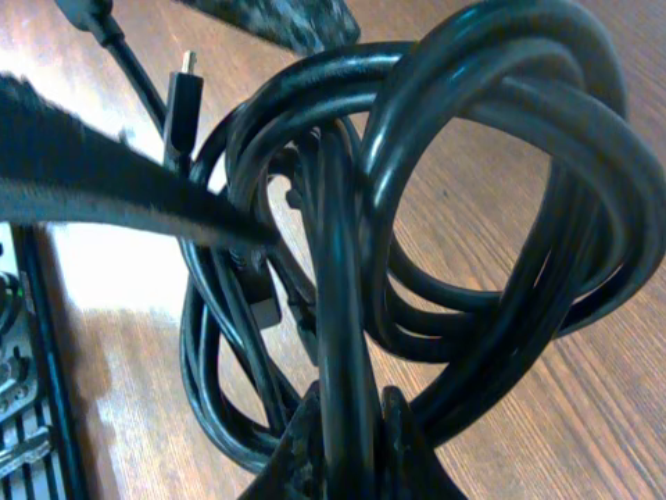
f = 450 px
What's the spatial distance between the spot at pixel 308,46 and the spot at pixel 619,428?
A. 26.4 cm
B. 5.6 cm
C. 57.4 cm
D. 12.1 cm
A. 26.4 cm
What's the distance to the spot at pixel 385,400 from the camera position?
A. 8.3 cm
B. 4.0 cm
A. 8.3 cm
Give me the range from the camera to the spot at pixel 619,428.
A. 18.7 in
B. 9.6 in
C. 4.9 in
B. 9.6 in
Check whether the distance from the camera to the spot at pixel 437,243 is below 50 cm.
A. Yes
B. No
A. Yes
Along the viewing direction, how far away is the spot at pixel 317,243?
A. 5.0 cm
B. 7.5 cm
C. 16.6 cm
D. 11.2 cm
B. 7.5 cm
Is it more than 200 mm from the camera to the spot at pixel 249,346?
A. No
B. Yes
A. No
